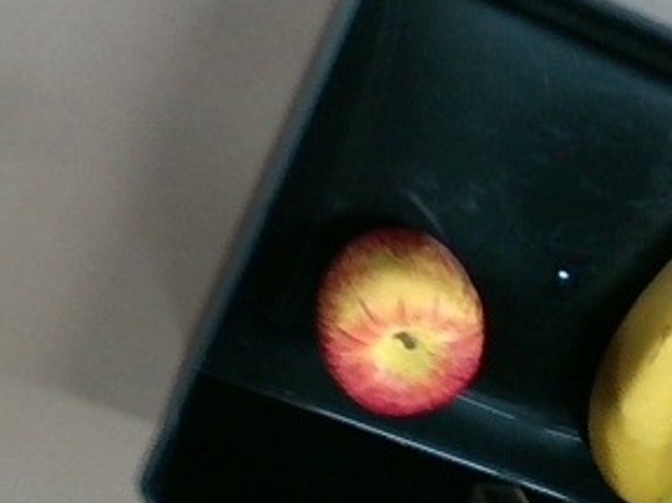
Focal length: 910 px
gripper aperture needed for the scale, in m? I can't find the scale in this picture.
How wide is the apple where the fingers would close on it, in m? about 0.068 metres
